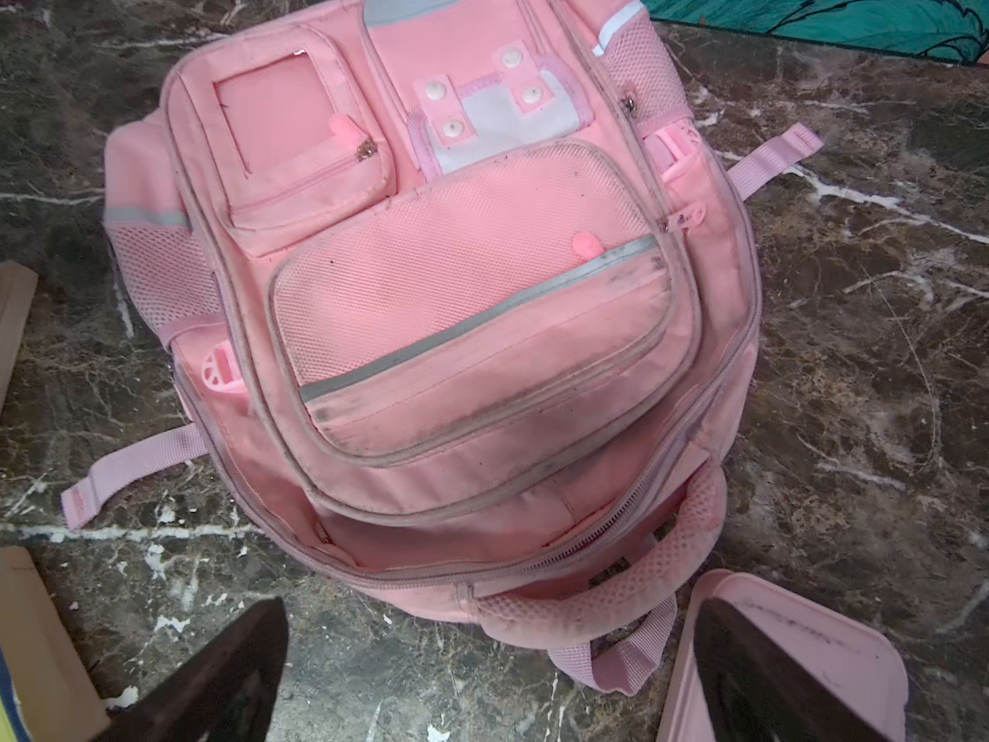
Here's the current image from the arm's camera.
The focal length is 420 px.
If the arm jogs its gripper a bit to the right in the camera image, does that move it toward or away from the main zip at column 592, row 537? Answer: toward
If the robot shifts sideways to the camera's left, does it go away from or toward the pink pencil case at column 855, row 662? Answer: away from
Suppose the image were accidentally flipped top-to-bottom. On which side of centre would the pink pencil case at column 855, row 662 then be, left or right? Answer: right
